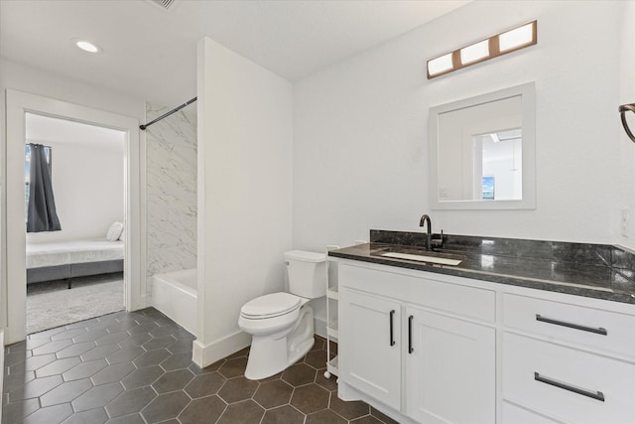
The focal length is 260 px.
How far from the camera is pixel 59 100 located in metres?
2.56

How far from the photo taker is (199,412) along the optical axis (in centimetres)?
151

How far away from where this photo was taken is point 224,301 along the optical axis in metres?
2.15

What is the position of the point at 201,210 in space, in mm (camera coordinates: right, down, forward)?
(-889, -15, 2010)

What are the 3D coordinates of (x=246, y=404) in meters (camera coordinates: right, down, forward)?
(-0.43, 1.16, 1.58)

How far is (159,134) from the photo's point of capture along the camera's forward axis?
3.24 meters

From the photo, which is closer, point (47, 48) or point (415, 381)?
point (415, 381)

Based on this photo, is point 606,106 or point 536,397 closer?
point 536,397

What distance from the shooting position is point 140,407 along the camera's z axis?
5.07ft

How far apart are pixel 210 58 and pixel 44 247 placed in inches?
174

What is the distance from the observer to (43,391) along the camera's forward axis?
66.1 inches

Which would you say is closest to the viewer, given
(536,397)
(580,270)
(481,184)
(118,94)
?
(536,397)

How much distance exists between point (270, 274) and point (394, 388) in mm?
1456

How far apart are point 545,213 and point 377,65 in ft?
5.13

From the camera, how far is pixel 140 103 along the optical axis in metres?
3.10

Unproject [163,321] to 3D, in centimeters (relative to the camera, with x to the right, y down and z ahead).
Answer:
(-163, 115, 276)

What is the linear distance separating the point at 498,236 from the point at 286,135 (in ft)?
6.61

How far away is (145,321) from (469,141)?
339cm

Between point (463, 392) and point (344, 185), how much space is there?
1593 mm

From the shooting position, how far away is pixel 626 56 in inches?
46.9

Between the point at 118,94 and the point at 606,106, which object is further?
the point at 118,94

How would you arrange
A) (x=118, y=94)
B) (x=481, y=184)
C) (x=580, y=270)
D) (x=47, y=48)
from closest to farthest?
1. (x=580, y=270)
2. (x=481, y=184)
3. (x=47, y=48)
4. (x=118, y=94)

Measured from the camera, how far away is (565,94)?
4.61 ft
